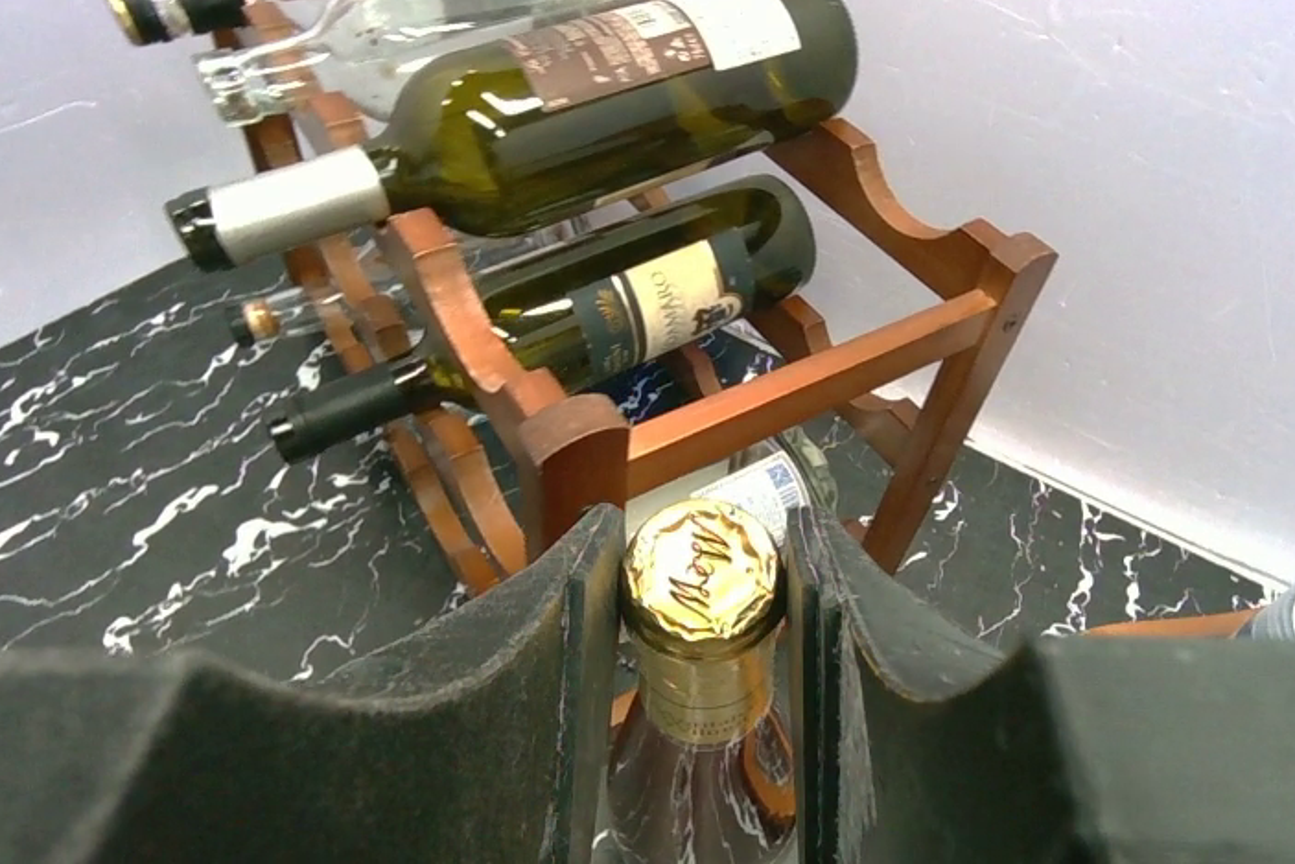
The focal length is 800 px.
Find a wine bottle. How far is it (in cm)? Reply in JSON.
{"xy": [553, 118], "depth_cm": 30.6}
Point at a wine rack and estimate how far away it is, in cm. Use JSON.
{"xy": [592, 459], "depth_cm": 22.8}
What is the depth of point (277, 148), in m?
0.498
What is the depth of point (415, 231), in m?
0.281
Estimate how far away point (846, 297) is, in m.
0.636
